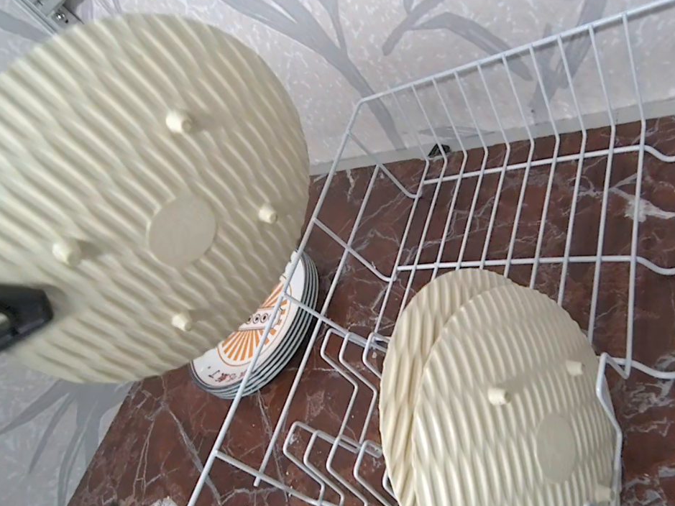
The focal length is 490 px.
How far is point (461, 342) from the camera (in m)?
0.273
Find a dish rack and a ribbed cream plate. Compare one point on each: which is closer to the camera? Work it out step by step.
Dish rack: pixel (550, 187), depth ≈ 48.5 cm
Ribbed cream plate: pixel (124, 192), depth ≈ 21.1 cm
Comparison: 21.1 < 48.5
Closer to the camera: ribbed cream plate
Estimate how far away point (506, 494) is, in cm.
25.7
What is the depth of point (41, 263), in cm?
20.4
